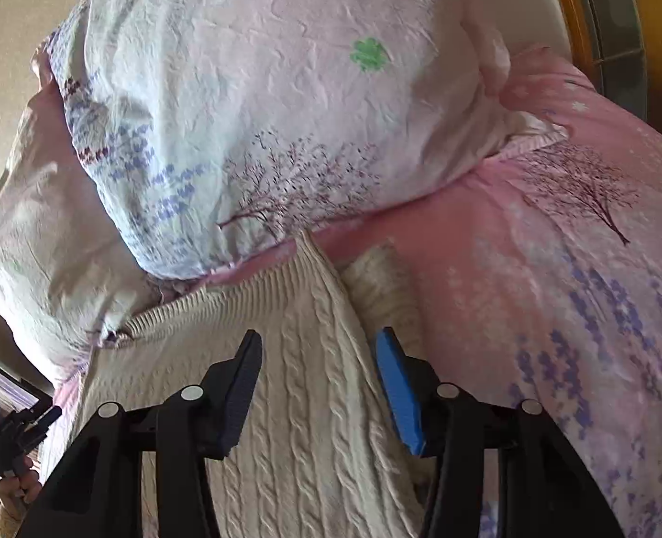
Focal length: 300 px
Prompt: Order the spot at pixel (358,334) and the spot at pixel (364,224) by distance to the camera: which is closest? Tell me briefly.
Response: The spot at pixel (358,334), by the look of it.

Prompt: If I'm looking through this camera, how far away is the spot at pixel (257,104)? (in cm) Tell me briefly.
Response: 16.9 cm from the camera.

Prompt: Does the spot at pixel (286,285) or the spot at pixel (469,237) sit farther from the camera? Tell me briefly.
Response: My answer is the spot at pixel (286,285).

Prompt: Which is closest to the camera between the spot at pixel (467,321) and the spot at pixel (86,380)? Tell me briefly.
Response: The nearer one is the spot at pixel (467,321).

